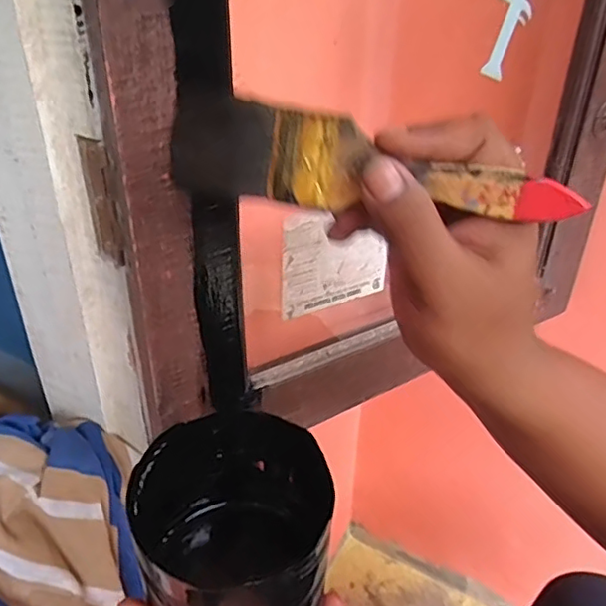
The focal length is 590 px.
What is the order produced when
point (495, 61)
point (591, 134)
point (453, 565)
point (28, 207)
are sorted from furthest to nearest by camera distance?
point (453, 565) → point (591, 134) → point (495, 61) → point (28, 207)

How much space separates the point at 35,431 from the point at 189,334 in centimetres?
15.3

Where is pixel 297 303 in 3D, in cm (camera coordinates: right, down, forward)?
(-0.4, 0.0, 42.9)

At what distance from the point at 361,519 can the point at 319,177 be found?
0.87m

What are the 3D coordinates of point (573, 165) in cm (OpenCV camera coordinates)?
(24.6, -12.5, 52.0)

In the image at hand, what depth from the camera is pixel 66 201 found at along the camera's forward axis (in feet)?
1.15

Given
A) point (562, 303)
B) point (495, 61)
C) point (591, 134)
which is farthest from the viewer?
point (562, 303)

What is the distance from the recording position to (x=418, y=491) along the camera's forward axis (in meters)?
0.88

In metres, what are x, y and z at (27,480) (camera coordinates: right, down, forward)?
(-0.174, 0.111, 0.382)

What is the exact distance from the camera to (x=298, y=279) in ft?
1.37

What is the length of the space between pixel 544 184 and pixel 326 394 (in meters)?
0.28

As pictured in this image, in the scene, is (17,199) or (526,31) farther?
(526,31)

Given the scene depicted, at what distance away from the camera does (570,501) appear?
314mm

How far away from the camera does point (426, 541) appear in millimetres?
923

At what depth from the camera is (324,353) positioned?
0.46 metres

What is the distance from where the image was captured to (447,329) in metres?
0.25

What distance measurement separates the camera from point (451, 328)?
0.820 ft

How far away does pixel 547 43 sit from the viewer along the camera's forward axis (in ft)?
2.29

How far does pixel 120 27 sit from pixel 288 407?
0.963ft

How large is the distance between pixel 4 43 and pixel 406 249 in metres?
0.24

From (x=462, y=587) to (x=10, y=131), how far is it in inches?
36.40

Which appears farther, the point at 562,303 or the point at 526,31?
the point at 526,31

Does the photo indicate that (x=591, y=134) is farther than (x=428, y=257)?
Yes
